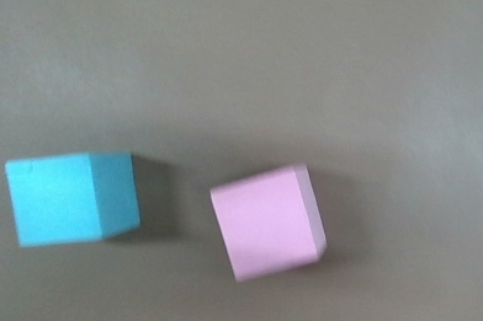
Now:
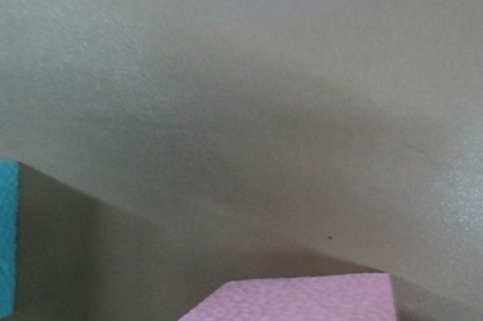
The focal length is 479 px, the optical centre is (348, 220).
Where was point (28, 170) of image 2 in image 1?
[135, 156]
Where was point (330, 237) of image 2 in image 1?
[279, 157]
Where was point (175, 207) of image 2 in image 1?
[205, 158]
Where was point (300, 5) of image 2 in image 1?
[242, 54]
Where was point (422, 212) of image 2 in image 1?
[318, 136]
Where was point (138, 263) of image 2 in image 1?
[194, 189]
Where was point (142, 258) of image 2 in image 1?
[195, 186]
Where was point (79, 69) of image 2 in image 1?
[149, 104]
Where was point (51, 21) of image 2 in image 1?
[132, 85]
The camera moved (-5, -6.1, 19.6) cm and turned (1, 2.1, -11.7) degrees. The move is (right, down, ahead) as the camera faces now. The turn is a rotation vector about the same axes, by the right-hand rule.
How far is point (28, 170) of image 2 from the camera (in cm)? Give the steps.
Same point in image 1: (135, 156)
Lens distortion: small
Without the rotation = (135, 156) rotated by (-1, -2.1, 11.7) degrees = (131, 119)
Shift in x = 131 - 28 = 103 px
Pixels from centre = 131 - 348 = -217 px
Depth = (focal length * move right - pixels from centre * move ahead) / shift = (479 * (-5) - (-217) * 19.6) / 103 = (-2395 - (-4253.2)) / 103 = 1858.2 / 103 = 18.0 cm
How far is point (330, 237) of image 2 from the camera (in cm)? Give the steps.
Same point in image 1: (279, 157)
Lens distortion: small
Without the rotation = (279, 157) rotated by (-1, -2.1, 11.7) degrees = (275, 151)
Shift in y = 151 - 237 = -86 px
Pixels from centre = 151 - 220 = -69 px
Depth = (focal length * move down - pixels from centre * move ahead) / shift = (479 * (-6.1) - (-69) * 19.6) / (-86) = (-2921.9 - (-1352.4)) / (-86) = -1569.5 / (-86) = 18.2 cm
